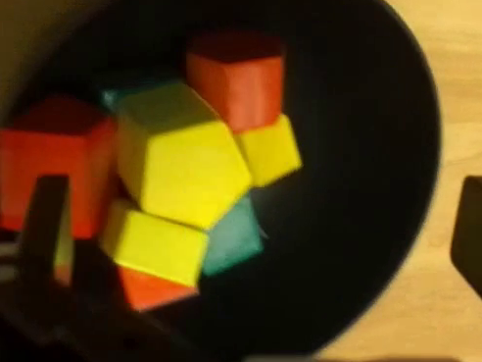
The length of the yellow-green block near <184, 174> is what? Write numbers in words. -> Five centimetres
